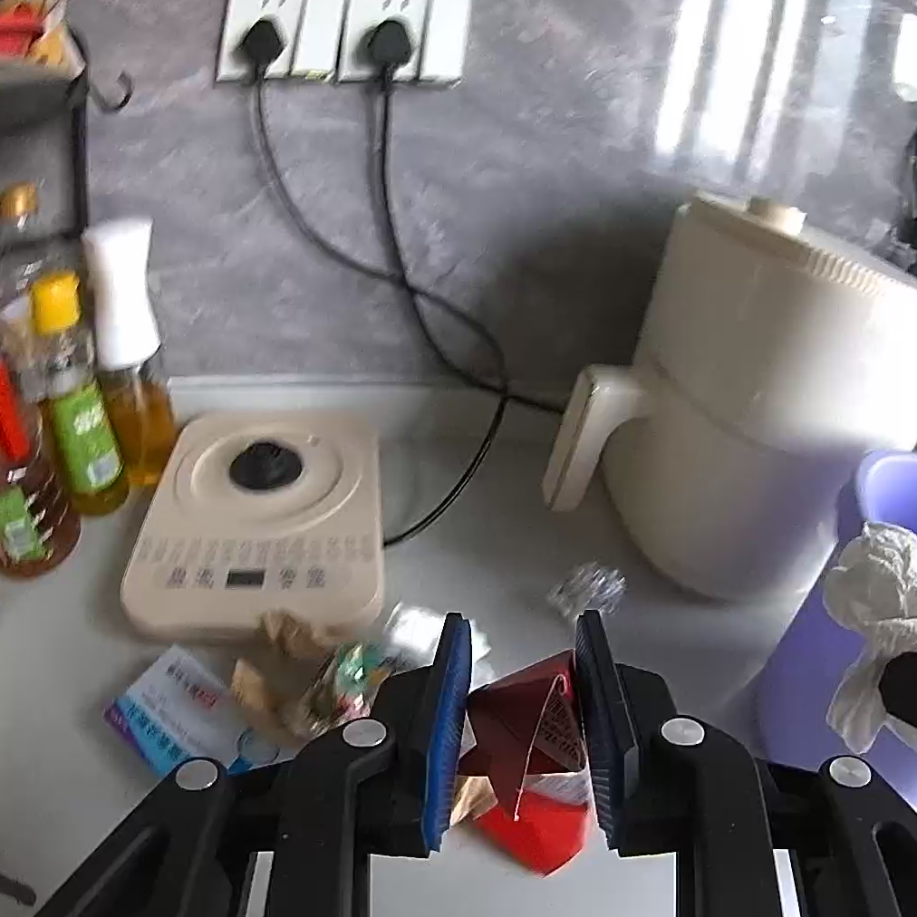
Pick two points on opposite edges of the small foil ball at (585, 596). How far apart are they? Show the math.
Real size ≈ 4.5 cm
Opposite edges: (562, 618), (617, 569)
Size in the image = √((617 - 562)² + (618 - 569)²) = 74 px
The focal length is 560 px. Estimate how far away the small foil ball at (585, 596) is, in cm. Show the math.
Depth = focal length × real size / size in the image = 560 × 4.5 / 74 = 34.1 cm
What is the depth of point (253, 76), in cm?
27.9
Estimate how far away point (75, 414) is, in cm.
29.7
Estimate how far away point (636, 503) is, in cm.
40.8
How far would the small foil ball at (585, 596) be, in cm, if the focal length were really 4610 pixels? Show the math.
Depth = focal length × real size / size in the image = 4610 × 4.5 / 74 = 280.3 cm
